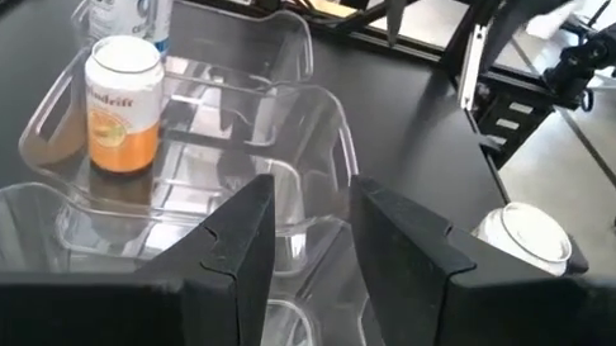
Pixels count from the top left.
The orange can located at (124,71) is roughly 0.06 m across.
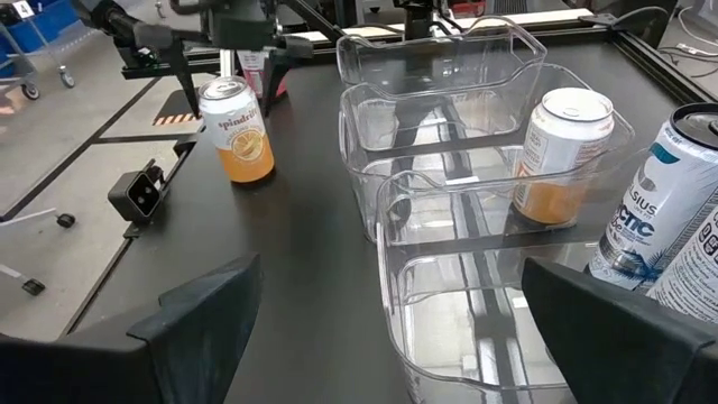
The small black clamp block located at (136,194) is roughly 0.05 m across.
